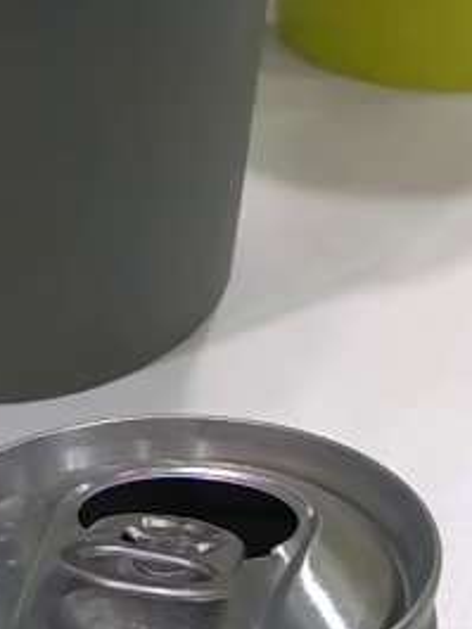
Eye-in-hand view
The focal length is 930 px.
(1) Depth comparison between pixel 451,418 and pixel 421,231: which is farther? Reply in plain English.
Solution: From the camera's viewpoint, the farther of pixel 451,418 and pixel 421,231 is pixel 421,231.
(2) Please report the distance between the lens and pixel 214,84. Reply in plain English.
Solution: Looking through the camera, pixel 214,84 is about 25.5 cm away.
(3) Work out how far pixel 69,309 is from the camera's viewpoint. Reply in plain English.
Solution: Looking through the camera, pixel 69,309 is about 26.9 cm away.
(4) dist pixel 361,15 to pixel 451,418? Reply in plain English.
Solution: The segment joining pixel 361,15 and pixel 451,418 has a length of 22.4 cm.
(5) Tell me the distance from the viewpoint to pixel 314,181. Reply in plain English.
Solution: The z-distance from the camera to pixel 314,181 is 38.8 cm.
